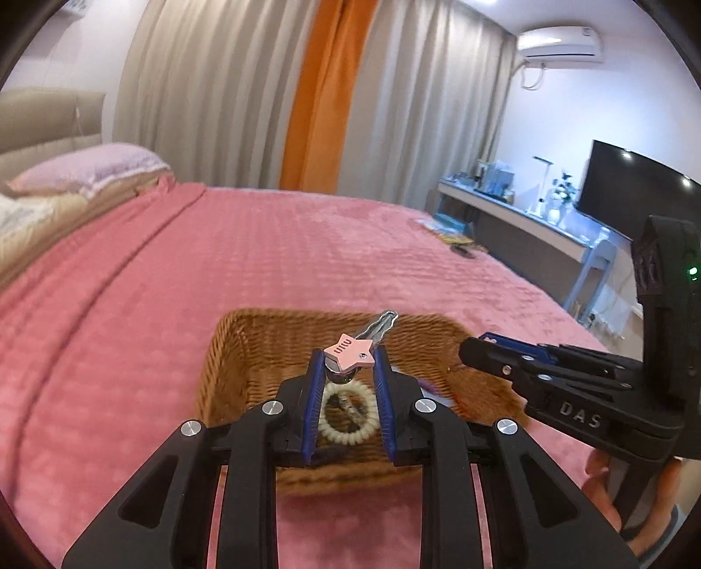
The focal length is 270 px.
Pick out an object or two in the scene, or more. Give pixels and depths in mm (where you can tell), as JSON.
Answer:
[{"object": "white coil hair tie", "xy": [345, 430]}, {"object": "wicker basket", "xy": [246, 345], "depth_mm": 269}, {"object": "pink star", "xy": [350, 350], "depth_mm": 122}]

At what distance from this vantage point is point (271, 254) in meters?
0.551

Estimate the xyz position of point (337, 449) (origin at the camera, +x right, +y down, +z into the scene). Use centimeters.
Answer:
(-1.0, 12.2, 18.0)

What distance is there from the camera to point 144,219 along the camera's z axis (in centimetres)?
58.8

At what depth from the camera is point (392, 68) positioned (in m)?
1.505

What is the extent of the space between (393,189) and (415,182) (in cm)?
20.3

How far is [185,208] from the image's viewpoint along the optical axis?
0.764 meters

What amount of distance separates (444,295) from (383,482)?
44.0 centimetres

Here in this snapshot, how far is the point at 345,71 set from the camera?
145.9 cm

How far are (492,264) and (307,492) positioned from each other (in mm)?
897

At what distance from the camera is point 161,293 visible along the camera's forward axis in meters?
0.351

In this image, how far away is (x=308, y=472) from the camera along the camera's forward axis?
13.9cm

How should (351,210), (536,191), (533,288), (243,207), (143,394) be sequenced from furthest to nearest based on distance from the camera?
(536,191) > (351,210) > (243,207) > (533,288) > (143,394)

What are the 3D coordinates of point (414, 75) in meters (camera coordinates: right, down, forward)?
(0.495, -1.642, 1.546)

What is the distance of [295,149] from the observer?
166.3cm

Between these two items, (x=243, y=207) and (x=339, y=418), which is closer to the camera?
(x=339, y=418)

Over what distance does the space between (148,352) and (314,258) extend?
15.19 inches

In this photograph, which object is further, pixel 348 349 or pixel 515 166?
pixel 515 166
